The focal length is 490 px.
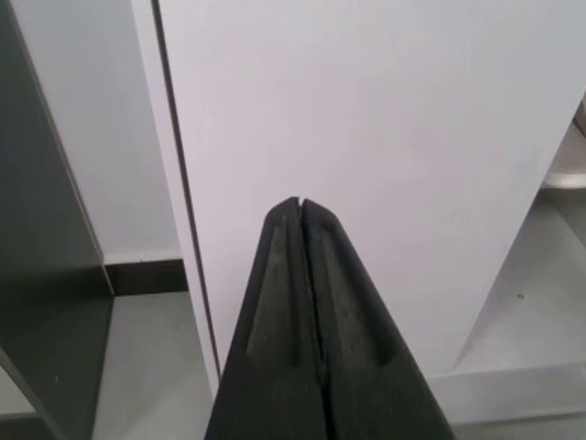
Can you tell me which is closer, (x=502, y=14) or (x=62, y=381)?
(x=502, y=14)

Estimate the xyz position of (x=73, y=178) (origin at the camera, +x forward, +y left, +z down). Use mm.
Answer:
(637, 289, -54)

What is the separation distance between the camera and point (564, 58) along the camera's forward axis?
0.29 meters

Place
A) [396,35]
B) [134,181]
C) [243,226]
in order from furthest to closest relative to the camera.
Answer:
[134,181], [243,226], [396,35]

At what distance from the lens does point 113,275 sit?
30.05 inches

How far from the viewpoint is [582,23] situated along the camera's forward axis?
27.5 cm

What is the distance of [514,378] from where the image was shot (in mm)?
673

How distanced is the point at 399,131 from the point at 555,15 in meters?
0.10

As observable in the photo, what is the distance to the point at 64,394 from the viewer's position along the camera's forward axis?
54.9 cm

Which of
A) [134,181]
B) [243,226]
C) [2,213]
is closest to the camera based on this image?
[243,226]

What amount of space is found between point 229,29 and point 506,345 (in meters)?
0.49

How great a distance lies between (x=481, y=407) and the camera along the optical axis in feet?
2.16

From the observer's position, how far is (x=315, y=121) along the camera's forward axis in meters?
0.29

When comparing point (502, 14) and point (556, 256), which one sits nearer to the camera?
point (502, 14)

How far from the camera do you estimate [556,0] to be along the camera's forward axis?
0.26 meters

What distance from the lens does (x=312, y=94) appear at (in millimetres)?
277

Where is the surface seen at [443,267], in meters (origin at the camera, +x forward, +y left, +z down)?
(0.412, -0.121, 0.039)

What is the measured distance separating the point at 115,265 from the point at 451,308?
1.680 ft

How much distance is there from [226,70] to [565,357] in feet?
1.69

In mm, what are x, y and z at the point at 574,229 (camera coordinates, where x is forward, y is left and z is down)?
(693, -376, 14)

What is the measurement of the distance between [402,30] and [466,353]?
0.42m

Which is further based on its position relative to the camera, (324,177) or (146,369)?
(146,369)

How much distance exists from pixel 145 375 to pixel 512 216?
0.54 meters
